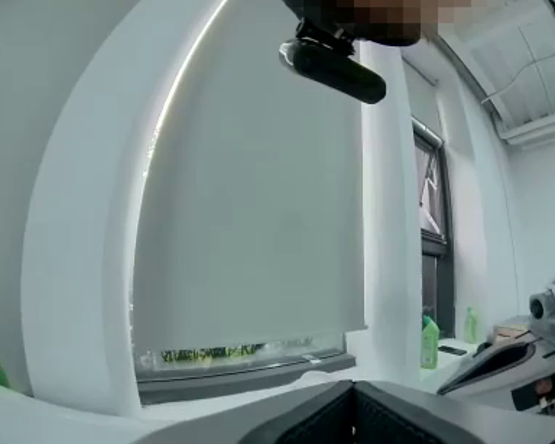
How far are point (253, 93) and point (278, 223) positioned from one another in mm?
469

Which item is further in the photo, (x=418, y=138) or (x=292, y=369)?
(x=418, y=138)

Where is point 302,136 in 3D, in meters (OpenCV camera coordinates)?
(0.080, -0.310, 0.805)

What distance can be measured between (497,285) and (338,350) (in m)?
1.152

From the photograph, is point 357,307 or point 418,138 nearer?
point 357,307

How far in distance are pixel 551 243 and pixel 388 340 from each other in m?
2.301

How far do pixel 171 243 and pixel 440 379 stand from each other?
1004mm

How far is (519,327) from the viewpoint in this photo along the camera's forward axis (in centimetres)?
56.4

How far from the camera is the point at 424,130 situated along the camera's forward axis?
1202mm

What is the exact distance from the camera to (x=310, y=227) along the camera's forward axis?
0.729m

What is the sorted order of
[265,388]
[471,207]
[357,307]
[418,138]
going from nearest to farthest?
[265,388], [357,307], [471,207], [418,138]

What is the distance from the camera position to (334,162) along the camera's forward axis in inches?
32.66

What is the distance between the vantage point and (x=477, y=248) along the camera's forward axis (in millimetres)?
930

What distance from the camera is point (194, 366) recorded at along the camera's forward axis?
2.292ft

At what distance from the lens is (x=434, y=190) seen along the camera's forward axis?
1.259 metres

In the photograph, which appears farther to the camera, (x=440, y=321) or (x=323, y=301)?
(x=440, y=321)

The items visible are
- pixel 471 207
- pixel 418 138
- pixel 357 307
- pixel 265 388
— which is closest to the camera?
pixel 265 388

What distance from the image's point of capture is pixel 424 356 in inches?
23.07

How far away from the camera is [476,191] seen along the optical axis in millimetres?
1005

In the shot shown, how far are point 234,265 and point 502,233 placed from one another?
176.5 centimetres

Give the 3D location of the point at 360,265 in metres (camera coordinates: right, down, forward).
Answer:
(0.302, 0.155, 0.757)

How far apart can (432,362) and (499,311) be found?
0.864 m

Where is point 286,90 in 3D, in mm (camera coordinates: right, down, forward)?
(11, -500, 827)
